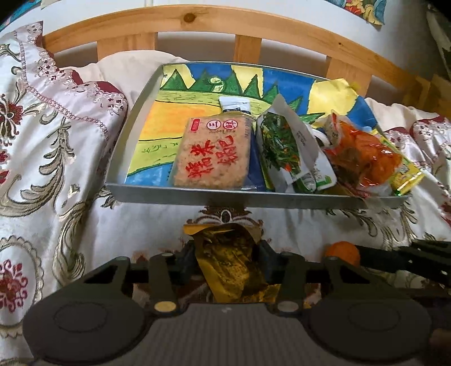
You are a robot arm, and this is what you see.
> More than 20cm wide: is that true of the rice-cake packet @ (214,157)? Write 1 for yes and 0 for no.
0
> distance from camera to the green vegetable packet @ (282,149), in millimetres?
192mm
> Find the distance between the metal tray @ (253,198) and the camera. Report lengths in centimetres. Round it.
18cm
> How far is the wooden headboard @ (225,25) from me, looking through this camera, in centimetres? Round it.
27cm
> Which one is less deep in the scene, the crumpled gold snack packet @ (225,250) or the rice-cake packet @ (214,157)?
the crumpled gold snack packet
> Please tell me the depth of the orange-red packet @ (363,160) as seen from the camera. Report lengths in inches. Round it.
7in
